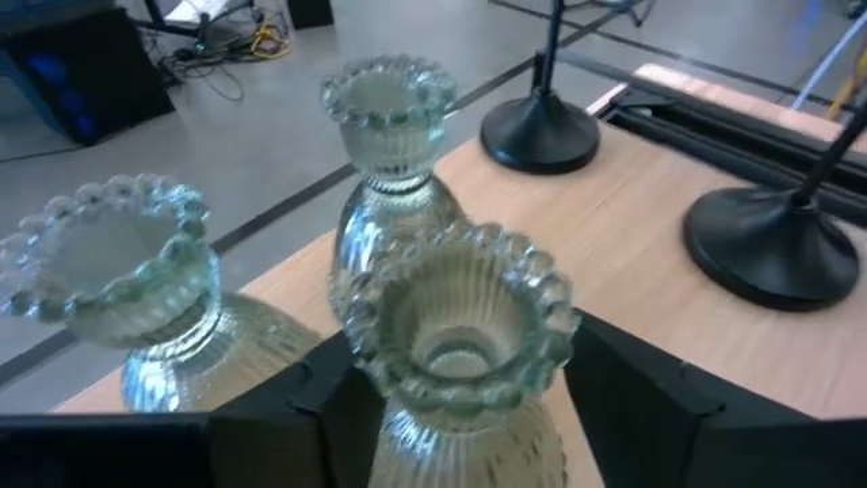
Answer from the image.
fingertips to the tall black holder at column 539, row 133:
16 cm.
